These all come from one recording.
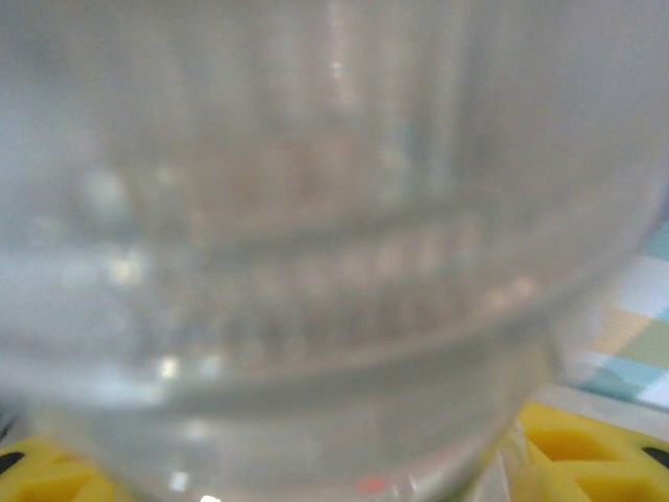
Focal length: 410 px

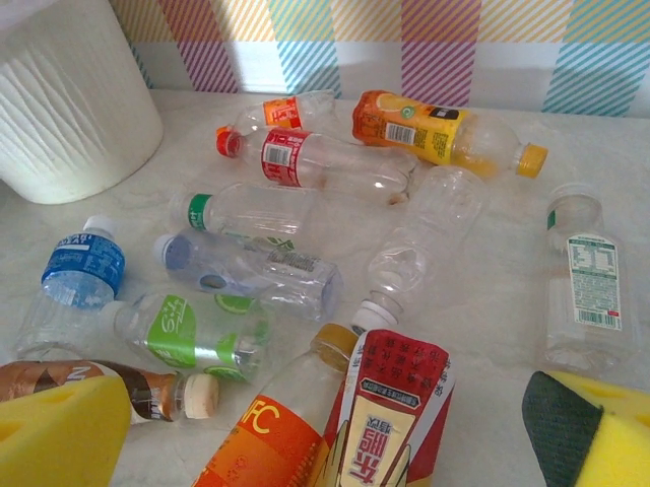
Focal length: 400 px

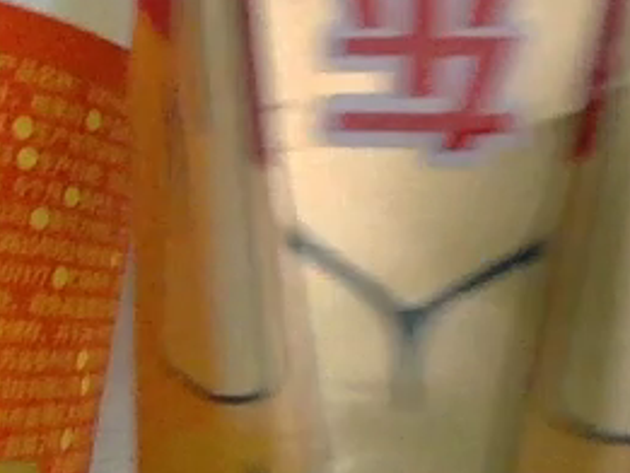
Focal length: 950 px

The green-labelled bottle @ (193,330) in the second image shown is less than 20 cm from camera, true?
Nope.
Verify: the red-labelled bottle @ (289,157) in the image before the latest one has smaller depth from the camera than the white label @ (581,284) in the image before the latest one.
Nope.
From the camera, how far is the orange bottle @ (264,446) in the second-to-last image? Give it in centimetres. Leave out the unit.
23.3
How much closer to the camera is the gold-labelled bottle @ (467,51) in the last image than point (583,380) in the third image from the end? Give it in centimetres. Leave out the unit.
56.9
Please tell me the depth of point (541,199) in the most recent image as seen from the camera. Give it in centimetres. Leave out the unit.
6.1
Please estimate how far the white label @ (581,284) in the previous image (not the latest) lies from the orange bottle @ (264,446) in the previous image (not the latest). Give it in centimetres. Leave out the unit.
23.0
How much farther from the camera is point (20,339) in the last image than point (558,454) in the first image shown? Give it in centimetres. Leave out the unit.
3.6
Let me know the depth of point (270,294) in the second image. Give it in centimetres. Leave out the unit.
32.9
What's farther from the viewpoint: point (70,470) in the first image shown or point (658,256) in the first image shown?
point (658,256) in the first image shown
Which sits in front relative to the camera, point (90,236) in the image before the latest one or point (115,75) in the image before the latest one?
point (90,236) in the image before the latest one
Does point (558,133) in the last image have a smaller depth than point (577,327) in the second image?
Yep.
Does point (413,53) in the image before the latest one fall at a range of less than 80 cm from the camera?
Yep.
